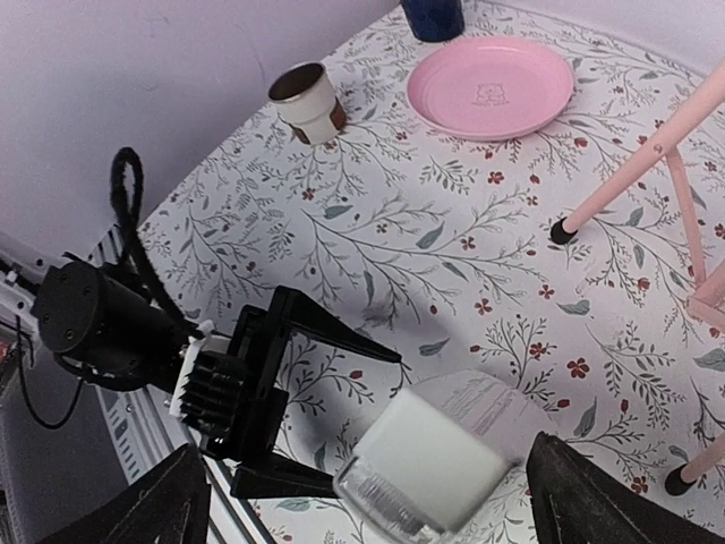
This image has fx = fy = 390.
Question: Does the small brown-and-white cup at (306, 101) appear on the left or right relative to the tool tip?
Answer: Left.

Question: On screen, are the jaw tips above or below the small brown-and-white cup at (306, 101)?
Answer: Below.

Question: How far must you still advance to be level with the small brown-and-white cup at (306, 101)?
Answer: 38.7 cm.

